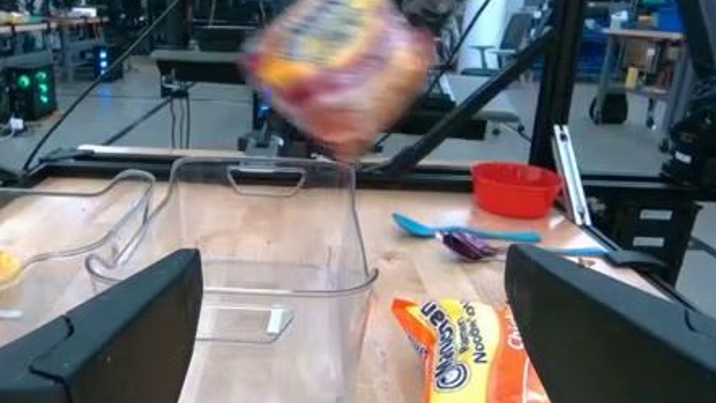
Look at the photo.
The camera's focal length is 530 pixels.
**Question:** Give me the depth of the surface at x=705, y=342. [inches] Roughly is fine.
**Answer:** about 3 inches

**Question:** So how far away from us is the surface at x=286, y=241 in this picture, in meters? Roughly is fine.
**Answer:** about 0.56 meters

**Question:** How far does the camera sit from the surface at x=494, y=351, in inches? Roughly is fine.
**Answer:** about 13 inches

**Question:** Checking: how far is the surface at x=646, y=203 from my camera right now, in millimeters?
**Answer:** about 834 millimeters

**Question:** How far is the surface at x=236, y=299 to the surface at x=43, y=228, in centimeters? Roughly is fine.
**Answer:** about 41 centimeters

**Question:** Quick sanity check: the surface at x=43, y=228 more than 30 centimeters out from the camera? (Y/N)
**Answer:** Y

